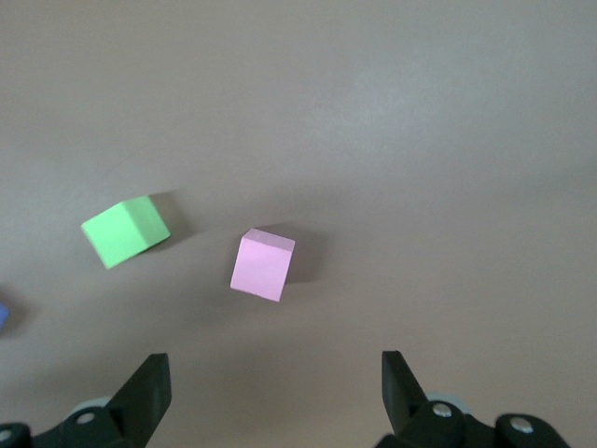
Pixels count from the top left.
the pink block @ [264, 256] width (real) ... 0.059 m
